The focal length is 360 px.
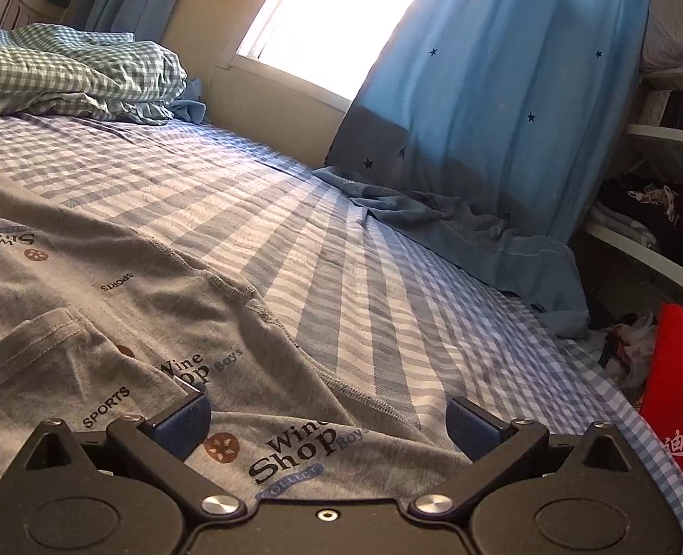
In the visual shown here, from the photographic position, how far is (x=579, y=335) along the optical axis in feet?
2.619

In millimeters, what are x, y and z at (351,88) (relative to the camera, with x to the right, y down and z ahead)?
(42, -701, 1218)

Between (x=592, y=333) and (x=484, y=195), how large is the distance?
2.161 feet

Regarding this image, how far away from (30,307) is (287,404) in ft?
0.451

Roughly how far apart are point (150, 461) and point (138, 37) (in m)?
1.502

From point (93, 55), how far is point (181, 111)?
1.466 ft

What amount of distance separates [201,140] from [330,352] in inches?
29.71

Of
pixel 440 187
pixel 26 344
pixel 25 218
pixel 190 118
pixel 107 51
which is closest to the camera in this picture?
pixel 26 344

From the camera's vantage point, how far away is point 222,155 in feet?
2.486

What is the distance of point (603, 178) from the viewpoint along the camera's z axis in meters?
1.111

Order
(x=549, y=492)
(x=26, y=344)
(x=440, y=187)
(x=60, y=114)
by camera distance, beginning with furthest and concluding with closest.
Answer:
(x=440, y=187) > (x=60, y=114) > (x=26, y=344) > (x=549, y=492)

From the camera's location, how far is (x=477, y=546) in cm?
4.1

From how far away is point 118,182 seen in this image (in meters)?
0.344

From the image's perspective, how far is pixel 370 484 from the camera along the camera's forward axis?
13.0 cm

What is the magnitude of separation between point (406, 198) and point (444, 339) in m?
0.695

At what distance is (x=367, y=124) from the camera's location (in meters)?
1.210

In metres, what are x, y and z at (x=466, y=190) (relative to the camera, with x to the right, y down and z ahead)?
(0.467, -0.332, 1.291)

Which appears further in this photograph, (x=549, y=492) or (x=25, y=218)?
(x=25, y=218)

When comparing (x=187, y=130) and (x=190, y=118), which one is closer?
(x=187, y=130)

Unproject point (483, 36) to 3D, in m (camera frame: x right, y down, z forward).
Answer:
(0.530, -0.908, 1.064)

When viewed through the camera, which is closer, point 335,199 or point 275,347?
point 275,347

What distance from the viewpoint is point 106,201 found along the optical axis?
294 millimetres

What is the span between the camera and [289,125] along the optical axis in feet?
4.006
